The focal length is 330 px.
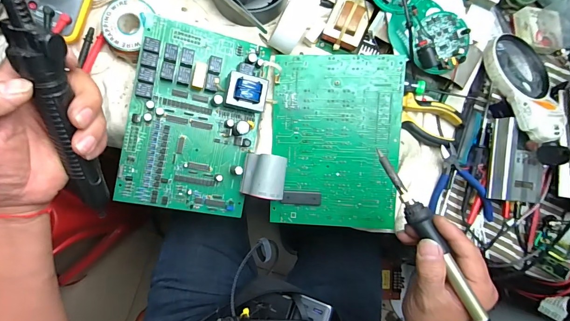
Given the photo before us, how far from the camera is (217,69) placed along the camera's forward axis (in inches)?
15.77

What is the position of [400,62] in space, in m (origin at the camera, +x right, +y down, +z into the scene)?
(0.139, -0.118, 0.416)

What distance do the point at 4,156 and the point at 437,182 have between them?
460 mm

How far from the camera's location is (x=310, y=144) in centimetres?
42.9

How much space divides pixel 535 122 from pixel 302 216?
11.65 inches

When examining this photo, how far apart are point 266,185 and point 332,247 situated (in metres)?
0.266

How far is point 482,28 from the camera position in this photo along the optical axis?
0.451 m

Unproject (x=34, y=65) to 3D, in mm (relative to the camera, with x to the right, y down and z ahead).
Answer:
(-166, -63, 205)

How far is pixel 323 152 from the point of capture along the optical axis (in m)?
0.429

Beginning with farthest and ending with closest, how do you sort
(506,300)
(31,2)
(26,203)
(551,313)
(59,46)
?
(506,300), (551,313), (31,2), (26,203), (59,46)

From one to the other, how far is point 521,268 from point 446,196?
15.1 cm

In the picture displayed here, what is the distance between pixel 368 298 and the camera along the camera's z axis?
1.948 feet

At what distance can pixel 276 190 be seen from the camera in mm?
388

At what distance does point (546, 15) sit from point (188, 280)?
0.644m

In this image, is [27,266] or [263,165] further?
[263,165]

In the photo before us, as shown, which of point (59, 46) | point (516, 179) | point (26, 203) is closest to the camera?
point (59, 46)

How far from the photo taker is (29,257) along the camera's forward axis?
26.7 centimetres

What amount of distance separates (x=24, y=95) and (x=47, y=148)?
6.5 centimetres

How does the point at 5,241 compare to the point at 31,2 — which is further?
the point at 31,2

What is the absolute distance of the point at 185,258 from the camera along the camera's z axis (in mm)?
526

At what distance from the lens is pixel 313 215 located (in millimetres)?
436

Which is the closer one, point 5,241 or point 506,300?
point 5,241

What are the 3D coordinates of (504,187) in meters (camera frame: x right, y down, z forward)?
(0.271, 0.034, 0.433)
